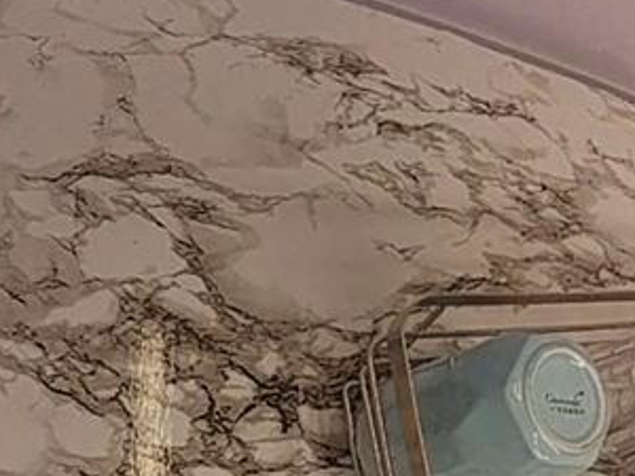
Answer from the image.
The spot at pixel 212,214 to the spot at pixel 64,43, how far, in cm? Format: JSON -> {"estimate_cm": 14.6}
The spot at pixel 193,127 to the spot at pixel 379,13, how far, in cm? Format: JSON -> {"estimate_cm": 20.5}
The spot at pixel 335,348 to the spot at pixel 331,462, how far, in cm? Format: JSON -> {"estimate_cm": 6.7}
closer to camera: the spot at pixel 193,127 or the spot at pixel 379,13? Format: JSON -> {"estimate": "spot at pixel 193,127"}
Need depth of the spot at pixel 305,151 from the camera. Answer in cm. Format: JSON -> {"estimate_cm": 46.1}
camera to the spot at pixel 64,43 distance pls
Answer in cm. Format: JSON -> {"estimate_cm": 42.0}
